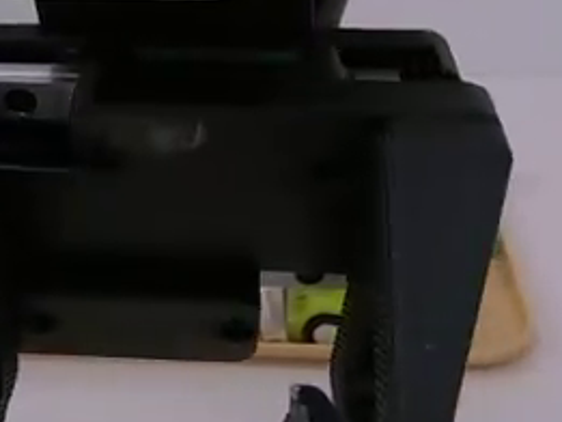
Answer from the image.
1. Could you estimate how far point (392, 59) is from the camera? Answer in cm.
15.9cm
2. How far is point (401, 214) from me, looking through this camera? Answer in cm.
13.3cm
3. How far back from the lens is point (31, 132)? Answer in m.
0.148m
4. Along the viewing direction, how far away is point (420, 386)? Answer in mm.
123mm
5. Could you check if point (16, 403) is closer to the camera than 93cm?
Yes
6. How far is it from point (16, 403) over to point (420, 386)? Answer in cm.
41.2cm
